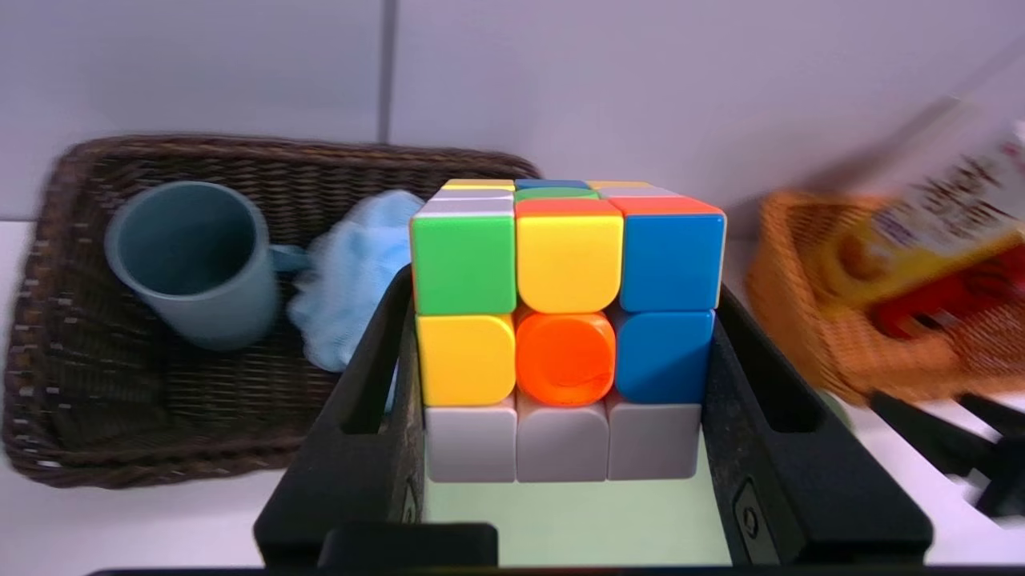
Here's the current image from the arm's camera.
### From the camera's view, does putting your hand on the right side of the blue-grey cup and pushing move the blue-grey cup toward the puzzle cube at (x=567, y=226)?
no

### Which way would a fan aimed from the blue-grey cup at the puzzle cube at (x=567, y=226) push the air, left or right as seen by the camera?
right

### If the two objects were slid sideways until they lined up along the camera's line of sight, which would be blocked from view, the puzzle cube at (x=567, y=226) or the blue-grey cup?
the blue-grey cup

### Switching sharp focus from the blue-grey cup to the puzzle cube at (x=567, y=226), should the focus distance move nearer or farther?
nearer

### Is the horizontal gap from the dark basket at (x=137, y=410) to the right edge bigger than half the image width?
yes

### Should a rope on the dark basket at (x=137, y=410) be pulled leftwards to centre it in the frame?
no

